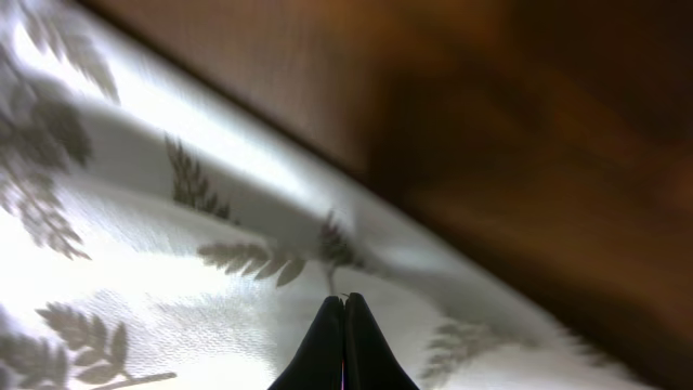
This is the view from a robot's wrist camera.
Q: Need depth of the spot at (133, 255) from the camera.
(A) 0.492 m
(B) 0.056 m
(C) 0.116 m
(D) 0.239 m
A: (C) 0.116 m
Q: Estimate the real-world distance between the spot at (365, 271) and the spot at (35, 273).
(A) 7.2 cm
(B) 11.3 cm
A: (B) 11.3 cm
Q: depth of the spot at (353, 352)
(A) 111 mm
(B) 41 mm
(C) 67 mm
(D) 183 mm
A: (C) 67 mm
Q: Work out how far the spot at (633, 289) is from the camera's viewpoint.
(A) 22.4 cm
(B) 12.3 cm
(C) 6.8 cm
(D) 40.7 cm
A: (B) 12.3 cm
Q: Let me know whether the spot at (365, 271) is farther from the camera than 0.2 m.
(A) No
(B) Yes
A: (A) No
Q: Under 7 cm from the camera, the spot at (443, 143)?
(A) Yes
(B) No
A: (B) No
